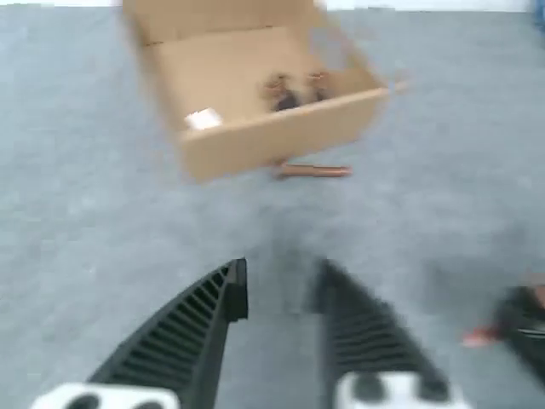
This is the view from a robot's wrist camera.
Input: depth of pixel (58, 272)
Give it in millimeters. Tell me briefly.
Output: From the viewpoint of this photo, pixel (58, 272) is 280mm away.
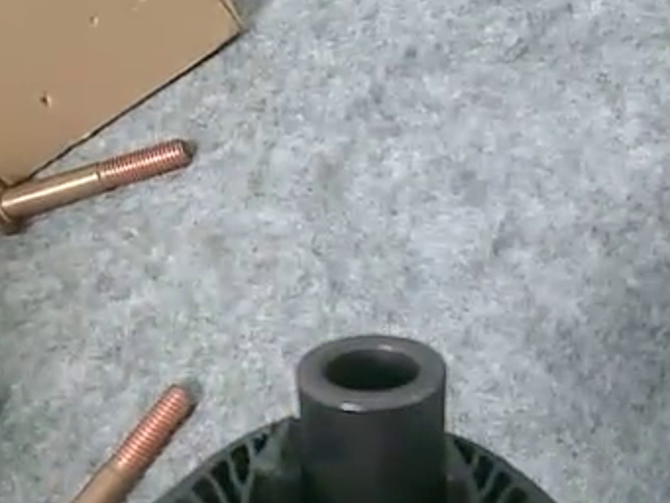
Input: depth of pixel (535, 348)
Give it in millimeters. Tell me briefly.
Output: From the viewpoint of this photo, pixel (535, 348) is 237mm away.
